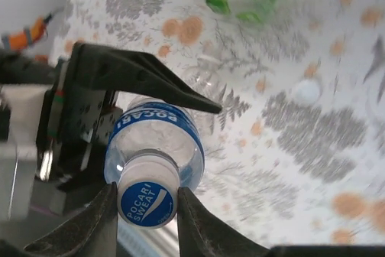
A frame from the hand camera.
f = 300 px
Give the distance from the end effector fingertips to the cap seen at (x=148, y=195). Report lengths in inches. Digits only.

1.0

